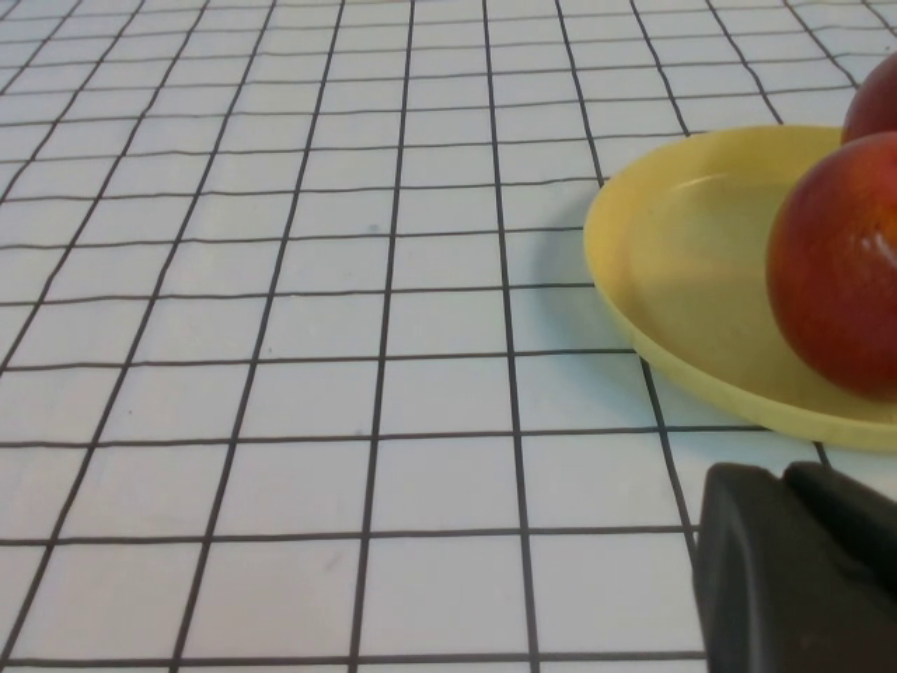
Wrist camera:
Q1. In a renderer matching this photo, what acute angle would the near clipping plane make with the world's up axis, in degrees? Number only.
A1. 41

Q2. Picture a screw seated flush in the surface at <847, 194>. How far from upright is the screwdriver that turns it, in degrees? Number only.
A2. 39

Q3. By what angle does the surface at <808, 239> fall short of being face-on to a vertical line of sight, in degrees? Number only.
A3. 68

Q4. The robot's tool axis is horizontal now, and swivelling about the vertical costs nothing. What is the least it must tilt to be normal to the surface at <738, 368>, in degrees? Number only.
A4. 88

